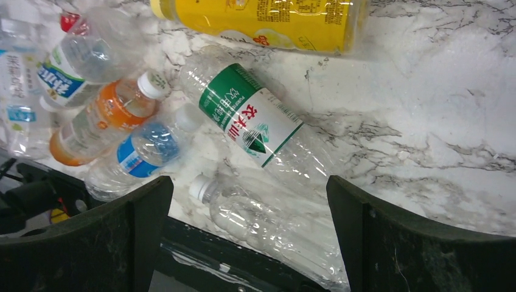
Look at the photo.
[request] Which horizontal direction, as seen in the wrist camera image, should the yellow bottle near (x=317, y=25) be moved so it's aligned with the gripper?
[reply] left
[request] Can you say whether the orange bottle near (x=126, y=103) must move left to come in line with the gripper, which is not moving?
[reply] no
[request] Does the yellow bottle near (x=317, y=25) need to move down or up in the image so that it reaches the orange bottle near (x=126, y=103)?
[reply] down
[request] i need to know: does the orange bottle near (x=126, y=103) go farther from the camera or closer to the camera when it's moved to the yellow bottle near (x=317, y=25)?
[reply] closer
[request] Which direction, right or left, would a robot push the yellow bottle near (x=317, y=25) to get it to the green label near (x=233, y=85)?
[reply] left
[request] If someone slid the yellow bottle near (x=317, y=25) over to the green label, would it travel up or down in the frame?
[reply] down
